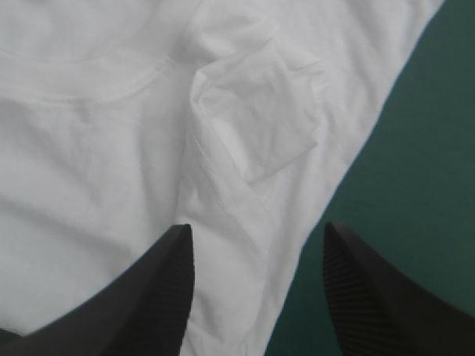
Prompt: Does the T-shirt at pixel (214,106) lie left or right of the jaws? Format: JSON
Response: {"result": "left"}

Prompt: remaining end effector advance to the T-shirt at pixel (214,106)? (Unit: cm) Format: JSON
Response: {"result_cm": 11}

